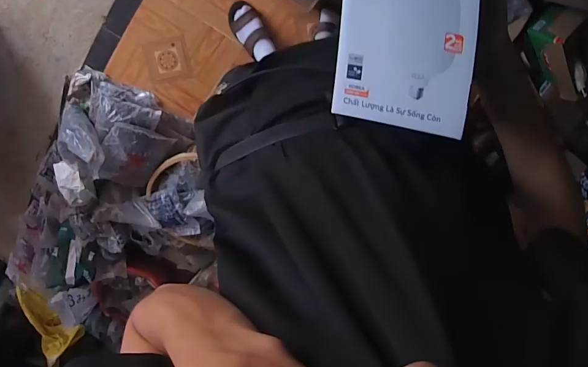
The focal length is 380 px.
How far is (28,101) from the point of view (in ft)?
4.358

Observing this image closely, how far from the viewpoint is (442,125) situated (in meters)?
0.254

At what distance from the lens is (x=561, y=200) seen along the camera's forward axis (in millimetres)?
306

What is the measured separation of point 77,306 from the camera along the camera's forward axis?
1471 millimetres

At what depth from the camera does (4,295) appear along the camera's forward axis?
5.153 ft

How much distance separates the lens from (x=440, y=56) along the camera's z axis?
23.7 centimetres

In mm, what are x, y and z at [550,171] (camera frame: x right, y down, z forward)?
(256, -5, 310)

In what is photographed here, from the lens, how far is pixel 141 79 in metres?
1.251

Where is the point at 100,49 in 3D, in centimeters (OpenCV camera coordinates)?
(-69.9, -48.9, 118.0)

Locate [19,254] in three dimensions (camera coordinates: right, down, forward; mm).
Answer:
(-1364, 401, 1513)

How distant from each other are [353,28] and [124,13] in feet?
3.889

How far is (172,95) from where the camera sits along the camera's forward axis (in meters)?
1.284

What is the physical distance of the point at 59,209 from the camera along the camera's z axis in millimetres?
1333
